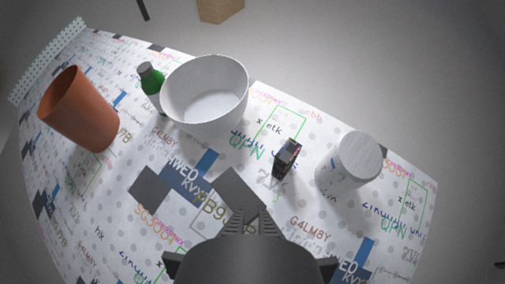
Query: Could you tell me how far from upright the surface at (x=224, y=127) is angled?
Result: 11°
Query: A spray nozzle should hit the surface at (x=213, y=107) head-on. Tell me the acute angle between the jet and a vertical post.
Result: 0°
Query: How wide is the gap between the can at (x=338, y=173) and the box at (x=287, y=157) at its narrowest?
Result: 4 centimeters
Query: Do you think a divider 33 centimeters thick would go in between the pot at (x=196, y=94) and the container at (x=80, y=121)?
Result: no
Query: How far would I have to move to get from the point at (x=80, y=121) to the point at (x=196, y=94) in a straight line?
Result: 25 centimeters
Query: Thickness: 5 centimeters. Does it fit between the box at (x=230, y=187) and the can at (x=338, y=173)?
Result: yes
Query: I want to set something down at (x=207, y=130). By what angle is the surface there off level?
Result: 84°
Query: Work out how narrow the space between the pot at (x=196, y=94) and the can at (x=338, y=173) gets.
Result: 15 centimeters
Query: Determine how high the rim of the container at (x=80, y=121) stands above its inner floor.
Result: 17 centimeters
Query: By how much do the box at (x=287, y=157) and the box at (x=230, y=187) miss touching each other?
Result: 5 centimeters
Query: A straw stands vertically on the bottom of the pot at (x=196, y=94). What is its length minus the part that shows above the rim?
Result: 8 centimeters
